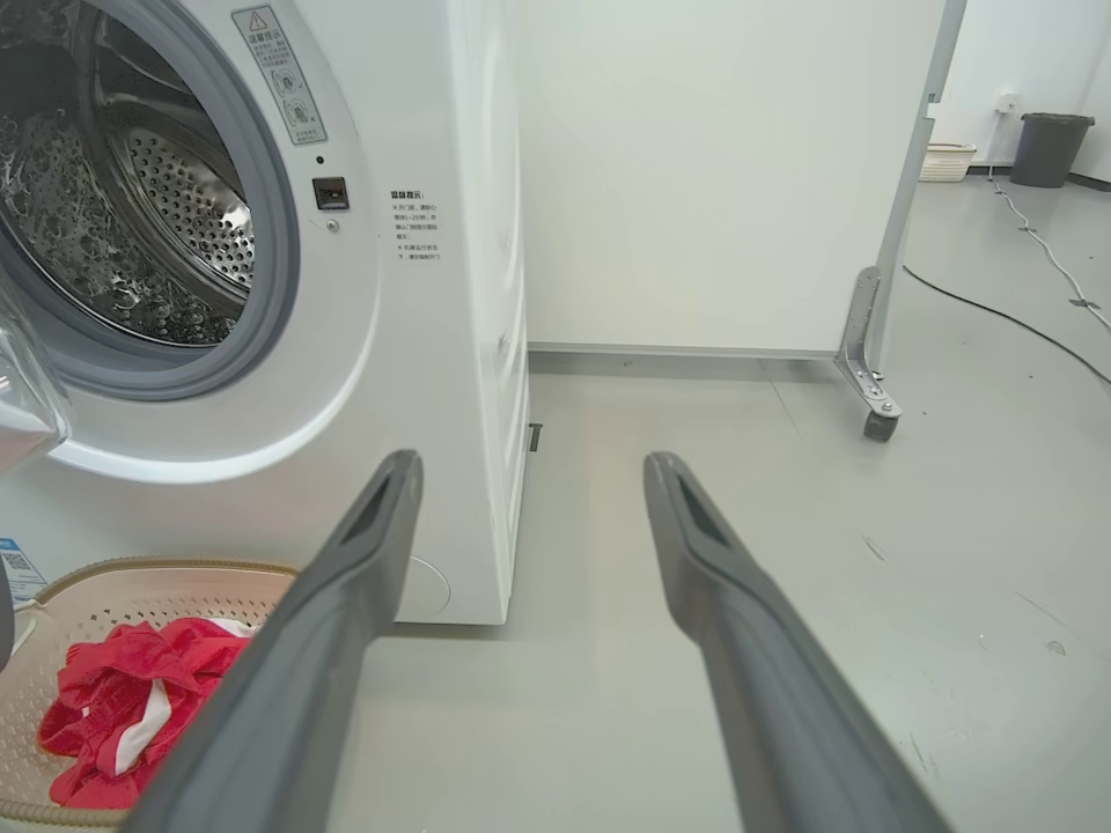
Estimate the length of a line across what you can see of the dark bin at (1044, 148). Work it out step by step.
Real size: about 22.1 cm
Edge pixels: (1020, 143), (1076, 155)
Size in the image = sqrt((1076 - 1020)^2 + (155 - 143)^2) = 57 px
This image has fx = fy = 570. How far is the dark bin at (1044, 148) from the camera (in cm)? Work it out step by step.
Distance from the camera = focal length * real size / size in the image = 570 * 22.1 / 57 = 221.0 cm
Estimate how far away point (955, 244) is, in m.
1.680
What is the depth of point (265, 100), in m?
0.350
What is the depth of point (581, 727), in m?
0.537
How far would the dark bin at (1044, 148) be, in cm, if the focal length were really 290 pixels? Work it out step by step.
Distance from the camera = focal length * real size / size in the image = 290 * 22.1 / 57 = 112.4 cm
